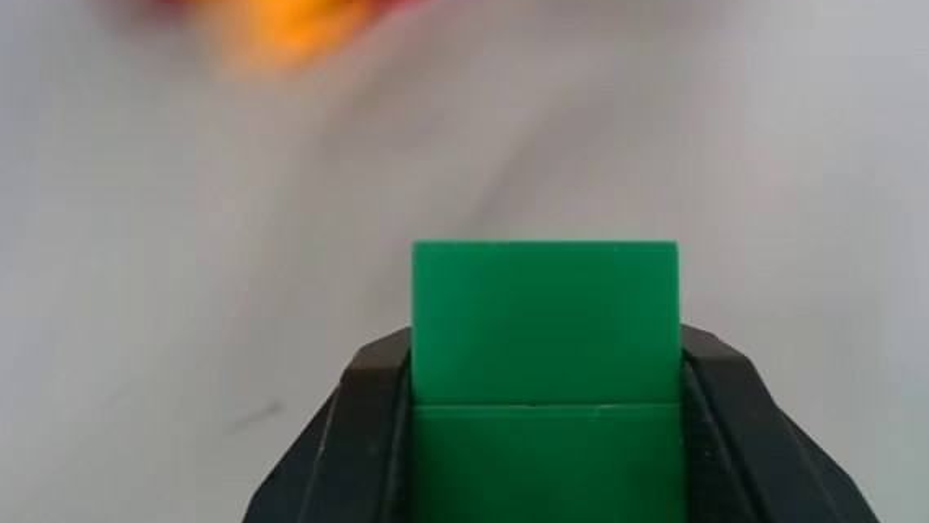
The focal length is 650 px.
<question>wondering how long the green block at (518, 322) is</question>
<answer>Roughly 3.2 cm at its longest.</answer>
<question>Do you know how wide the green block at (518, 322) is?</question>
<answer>I'd estimate 1.9 cm.</answer>
